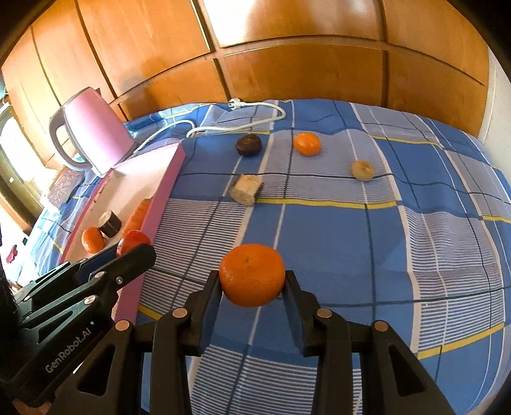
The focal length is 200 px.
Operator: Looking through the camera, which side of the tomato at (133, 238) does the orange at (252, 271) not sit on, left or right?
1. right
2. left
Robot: 2. left
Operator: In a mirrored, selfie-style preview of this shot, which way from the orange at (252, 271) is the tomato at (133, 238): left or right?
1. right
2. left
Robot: 1. right
